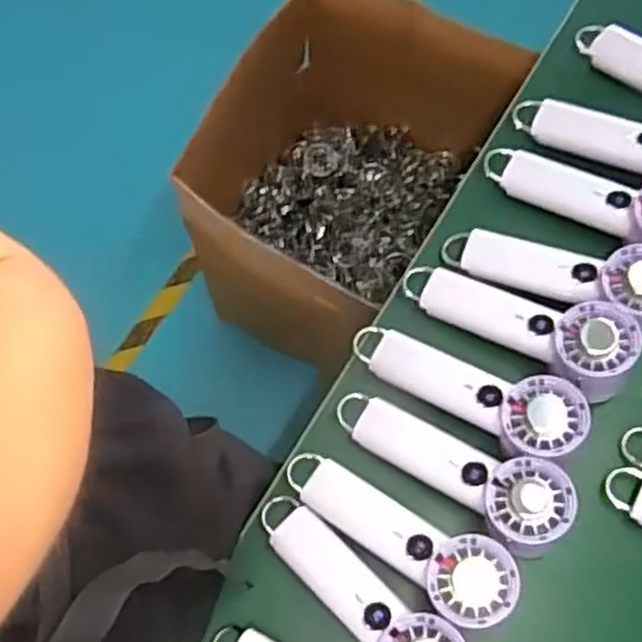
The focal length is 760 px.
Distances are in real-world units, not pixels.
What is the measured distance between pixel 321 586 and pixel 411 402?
0.538 ft

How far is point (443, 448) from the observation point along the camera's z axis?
1.964 ft

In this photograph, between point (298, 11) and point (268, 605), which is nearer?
point (268, 605)

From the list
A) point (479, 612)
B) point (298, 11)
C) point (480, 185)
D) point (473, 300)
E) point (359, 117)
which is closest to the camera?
point (479, 612)

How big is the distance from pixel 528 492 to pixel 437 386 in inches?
4.56

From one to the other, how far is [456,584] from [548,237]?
0.317 m

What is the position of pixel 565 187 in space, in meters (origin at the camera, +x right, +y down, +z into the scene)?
(0.216, -0.117, 0.690)

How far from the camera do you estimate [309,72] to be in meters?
1.433

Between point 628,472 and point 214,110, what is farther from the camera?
point 214,110

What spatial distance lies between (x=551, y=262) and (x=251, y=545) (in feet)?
1.133

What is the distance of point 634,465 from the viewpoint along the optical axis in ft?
1.987

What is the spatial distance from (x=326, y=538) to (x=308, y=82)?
1054mm

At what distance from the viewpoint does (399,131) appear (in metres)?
1.486

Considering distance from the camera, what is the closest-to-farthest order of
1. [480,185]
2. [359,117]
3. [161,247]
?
[480,185] < [359,117] < [161,247]

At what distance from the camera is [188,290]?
1.567 metres

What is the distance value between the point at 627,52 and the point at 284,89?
82.0 centimetres

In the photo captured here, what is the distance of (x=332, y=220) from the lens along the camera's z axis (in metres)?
1.438

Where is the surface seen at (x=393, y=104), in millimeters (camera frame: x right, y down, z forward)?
(134, -401, 1456)

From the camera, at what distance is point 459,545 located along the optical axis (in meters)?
0.548

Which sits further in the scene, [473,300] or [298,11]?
[298,11]

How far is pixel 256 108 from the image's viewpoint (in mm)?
1505

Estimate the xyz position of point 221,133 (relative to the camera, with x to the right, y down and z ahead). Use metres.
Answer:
(-0.198, -0.372, 1.545)

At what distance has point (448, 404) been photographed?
0.619 meters
